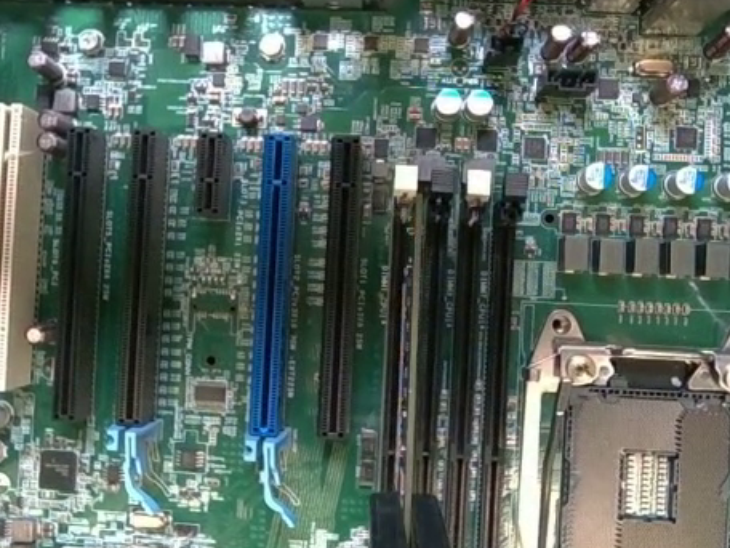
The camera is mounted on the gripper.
please estimate depth for the surface at (343, 69) Answer: 199 mm
Can you measure the bare CPU socket at pixel (652, 476) to the surface at (479, 284)? Answer: 78 mm
Find the depth of the bare CPU socket at pixel (652, 476). Answer: 192 mm
The surface at (657, 297) — depth? Answer: 194 mm
The surface at (450, 417) to the surface at (626, 318), how far? Answer: 62 mm
At what distance from the camera does the surface at (450, 417) appear? Answer: 193 mm
Report the depth value at the surface at (626, 318). Answer: 194 mm
How far apart, point to point, are the surface at (657, 297) and the surface at (525, 140)? Answer: 63 mm
